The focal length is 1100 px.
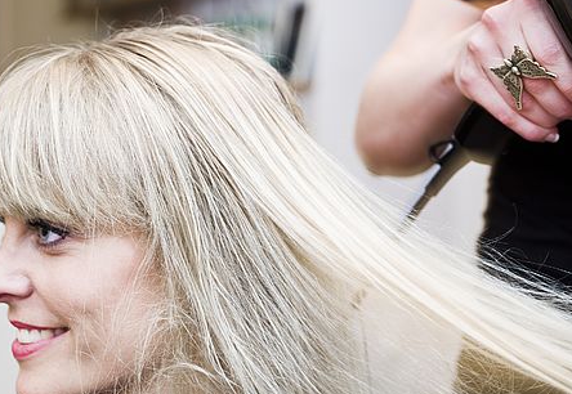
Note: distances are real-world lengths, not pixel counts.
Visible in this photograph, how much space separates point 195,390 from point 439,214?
226mm

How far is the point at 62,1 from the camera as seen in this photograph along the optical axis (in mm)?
6714

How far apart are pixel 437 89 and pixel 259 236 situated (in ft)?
0.52

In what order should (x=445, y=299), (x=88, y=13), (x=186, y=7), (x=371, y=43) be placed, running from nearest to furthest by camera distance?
1. (x=445, y=299)
2. (x=371, y=43)
3. (x=186, y=7)
4. (x=88, y=13)

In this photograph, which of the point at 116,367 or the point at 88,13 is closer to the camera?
the point at 116,367

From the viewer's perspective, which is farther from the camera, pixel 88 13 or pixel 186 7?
pixel 88 13

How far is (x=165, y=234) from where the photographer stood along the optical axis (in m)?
0.77

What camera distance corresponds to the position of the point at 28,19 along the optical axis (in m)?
7.13

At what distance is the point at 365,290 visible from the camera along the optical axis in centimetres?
74

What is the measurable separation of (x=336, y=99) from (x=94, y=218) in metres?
0.38

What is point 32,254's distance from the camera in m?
0.79

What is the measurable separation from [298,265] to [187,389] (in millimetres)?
143

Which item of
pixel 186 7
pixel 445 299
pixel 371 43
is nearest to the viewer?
pixel 445 299

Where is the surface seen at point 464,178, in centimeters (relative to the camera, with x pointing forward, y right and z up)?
(77, 13, 1)

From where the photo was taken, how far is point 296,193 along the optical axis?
0.75 metres

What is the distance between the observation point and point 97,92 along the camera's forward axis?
2.53 feet

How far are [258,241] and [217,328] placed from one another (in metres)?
0.07

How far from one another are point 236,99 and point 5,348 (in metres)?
3.02

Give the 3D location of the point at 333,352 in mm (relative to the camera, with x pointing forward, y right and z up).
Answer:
(773, 33, -110)

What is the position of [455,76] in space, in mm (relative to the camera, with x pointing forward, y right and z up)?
(695, 107, 76)

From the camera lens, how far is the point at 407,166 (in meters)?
0.81

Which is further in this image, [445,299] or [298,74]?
[298,74]

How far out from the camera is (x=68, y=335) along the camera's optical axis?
795 millimetres
